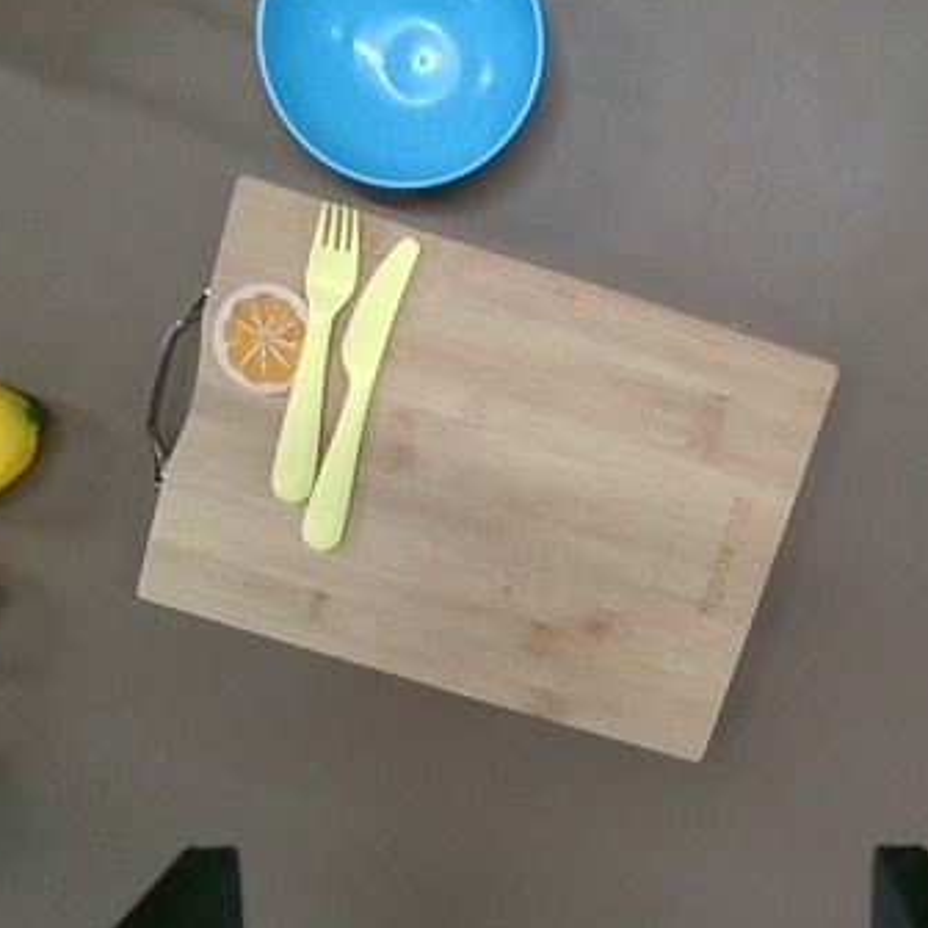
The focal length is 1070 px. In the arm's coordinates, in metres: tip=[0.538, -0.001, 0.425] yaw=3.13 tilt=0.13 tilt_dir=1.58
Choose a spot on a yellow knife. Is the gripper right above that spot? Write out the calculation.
Yellow knife: pixel (363, 341)
Going straight down, the gripper lands at: (606, 415)
Error right in the image ≈ -0.127 m
Error up in the image ≈ 0.043 m
Image right, in the arm's axes = (cos(yaw), sin(yaw)) = (cos(3.13), sin(3.13)) = (-1.000, 0.012)
Image up, in the arm's axes = (-sin(yaw), cos(yaw)) = (-0.012, -1.000)
Move = error right · image right + error up · image up = -0.127 · (-1.000, 0.012) + 0.043 · (-0.012, -1.000) = (0.126, -0.045) m
Goal = tip + move = (0.538, -0.001) + (0.126, -0.045) = (0.664, -0.046) m
Length of the move = √(0.126² + (-0.045)²) = 0.134 m
Lined up (within 0.02 m)? 0.134 ≥ 0.02, so no
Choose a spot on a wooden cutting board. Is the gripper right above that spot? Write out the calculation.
Wooden cutting board: pixel (584, 459)
Going straight down, the gripper lands at: (606, 415)
Error right in the image ≈ -0.012 m
Error up in the image ≈ -0.023 m
Image right, in the arm's axes = (cos(yaw), sin(yaw)) = (cos(3.13), sin(3.13)) = (-1.000, 0.012)
Image up, in the arm's axes = (-sin(yaw), cos(yaw)) = (-0.012, -1.000)
Move = error right · image right + error up · image up = -0.012 · (-1.000, 0.012) + (-0.023) · (-0.012, -1.000) = (0.012, 0.023) m
Goal = tip + move = (0.538, -0.001) + (0.012, 0.023) = (0.550, 0.022) m
Length of the move = √(0.012² + 0.023²) = 0.026 m
Lined up (within 0.02 m)? 0.026 ≥ 0.02, so no
